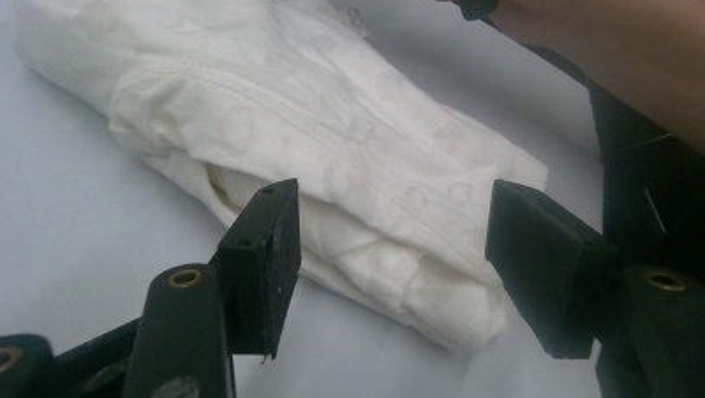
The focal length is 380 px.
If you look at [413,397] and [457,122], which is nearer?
[413,397]

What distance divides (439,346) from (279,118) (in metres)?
0.121

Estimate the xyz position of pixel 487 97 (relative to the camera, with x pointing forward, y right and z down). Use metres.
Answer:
(0.292, 0.103, -0.077)

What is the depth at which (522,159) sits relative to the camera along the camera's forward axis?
211mm

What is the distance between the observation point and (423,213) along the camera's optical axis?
0.174m

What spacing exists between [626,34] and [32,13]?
28.7 cm

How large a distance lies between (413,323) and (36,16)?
0.199 m

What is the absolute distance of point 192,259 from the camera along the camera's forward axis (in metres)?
0.150

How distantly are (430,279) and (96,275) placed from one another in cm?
13.2

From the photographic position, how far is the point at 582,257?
2.75 inches

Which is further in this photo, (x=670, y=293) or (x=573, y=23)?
(x=573, y=23)

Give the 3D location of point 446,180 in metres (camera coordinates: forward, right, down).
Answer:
(0.186, 0.046, -0.009)

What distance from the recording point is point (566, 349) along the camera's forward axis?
0.075 m

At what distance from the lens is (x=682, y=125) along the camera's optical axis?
0.232 meters

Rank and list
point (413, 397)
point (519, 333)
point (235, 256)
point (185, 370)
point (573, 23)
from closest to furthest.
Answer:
point (185, 370)
point (235, 256)
point (413, 397)
point (519, 333)
point (573, 23)

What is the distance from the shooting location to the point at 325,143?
5.99 inches

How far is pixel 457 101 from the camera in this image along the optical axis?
0.276 metres

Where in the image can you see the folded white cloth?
(335, 178)
